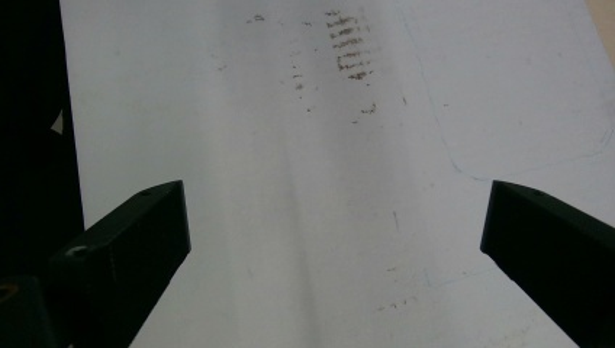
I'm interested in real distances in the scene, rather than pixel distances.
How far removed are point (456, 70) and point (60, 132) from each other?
0.351m

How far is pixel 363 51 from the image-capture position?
289 mm

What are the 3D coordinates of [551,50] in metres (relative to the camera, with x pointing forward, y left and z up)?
(0.313, -0.245, 0.124)

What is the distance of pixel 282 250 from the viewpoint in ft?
0.819

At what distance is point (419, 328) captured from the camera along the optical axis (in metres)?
0.249

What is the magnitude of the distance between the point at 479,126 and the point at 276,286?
0.750 ft

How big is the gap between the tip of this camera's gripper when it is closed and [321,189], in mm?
150

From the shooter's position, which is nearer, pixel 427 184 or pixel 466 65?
pixel 427 184

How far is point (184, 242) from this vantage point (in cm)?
9.4

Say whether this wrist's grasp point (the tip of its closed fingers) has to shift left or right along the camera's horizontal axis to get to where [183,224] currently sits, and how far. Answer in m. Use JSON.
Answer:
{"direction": "left", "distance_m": 0.045}

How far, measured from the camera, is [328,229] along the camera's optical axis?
25.6 cm

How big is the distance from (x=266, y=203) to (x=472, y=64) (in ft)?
0.770

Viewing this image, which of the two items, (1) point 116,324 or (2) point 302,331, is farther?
(2) point 302,331

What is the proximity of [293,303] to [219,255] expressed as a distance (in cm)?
6.8

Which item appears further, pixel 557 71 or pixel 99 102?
pixel 557 71

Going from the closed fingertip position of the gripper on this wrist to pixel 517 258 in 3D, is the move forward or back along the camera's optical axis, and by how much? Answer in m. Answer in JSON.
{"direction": "back", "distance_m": 0.025}

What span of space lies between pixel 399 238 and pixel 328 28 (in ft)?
0.651

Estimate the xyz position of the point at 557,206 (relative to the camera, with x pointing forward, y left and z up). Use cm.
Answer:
(7.8, -6.3, -0.8)

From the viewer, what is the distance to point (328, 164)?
267 millimetres

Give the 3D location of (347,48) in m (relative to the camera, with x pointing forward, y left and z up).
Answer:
(0.288, -0.037, 0.114)

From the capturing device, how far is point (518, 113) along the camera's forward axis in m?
0.296

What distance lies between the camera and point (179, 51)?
27.1cm

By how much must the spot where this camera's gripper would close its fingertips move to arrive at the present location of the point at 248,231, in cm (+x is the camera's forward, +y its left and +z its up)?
(13.8, 5.5, -3.9)

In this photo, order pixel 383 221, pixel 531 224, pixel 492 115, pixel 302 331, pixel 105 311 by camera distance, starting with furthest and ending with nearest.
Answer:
1. pixel 492 115
2. pixel 383 221
3. pixel 302 331
4. pixel 531 224
5. pixel 105 311

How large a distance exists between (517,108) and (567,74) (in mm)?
71

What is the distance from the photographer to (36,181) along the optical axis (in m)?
0.247

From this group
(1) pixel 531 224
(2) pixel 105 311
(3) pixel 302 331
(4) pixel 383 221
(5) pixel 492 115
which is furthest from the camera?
(5) pixel 492 115
